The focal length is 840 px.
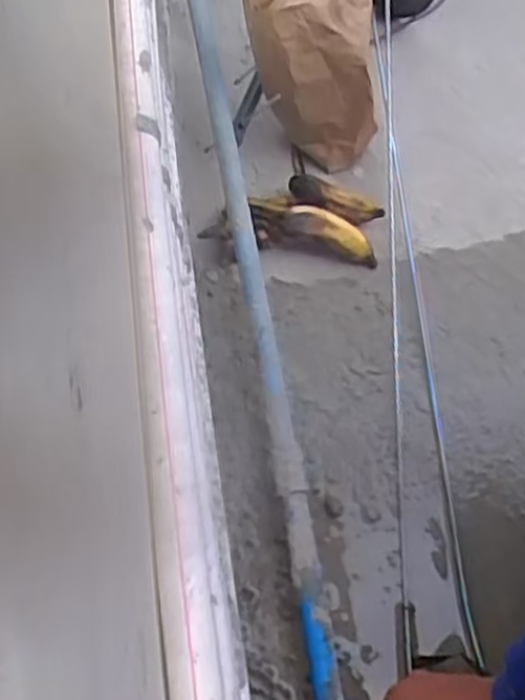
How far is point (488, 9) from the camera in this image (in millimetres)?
1038

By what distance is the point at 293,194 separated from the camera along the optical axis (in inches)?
33.37

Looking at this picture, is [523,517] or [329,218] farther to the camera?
[329,218]

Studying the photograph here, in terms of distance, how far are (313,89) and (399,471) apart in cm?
37.0

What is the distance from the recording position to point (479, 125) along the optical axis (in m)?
0.921

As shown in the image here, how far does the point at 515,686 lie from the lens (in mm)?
481

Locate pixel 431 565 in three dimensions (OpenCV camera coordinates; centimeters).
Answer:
(13.8, 17.5, 68.8)

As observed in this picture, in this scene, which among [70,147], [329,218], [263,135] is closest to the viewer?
[70,147]

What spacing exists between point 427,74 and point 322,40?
0.824 feet

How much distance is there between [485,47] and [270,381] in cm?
55.2

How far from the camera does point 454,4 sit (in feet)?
3.374

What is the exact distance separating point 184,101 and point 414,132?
0.821 feet

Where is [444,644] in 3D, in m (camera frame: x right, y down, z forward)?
(0.140, 0.226, 0.651)

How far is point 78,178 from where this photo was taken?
51.3 cm

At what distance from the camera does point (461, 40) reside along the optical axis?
99.5cm

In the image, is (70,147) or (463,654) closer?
(70,147)

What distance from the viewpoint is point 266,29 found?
0.722 metres

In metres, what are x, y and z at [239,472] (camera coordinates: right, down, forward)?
(-0.019, 0.104, 0.731)

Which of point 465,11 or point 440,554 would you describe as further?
point 465,11

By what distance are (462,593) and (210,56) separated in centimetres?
53.4

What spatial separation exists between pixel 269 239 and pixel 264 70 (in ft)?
0.540

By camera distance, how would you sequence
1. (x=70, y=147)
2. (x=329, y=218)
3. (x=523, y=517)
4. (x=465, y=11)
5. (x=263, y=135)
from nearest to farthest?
1. (x=70, y=147)
2. (x=523, y=517)
3. (x=329, y=218)
4. (x=263, y=135)
5. (x=465, y=11)

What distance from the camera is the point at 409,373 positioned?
77.3 cm
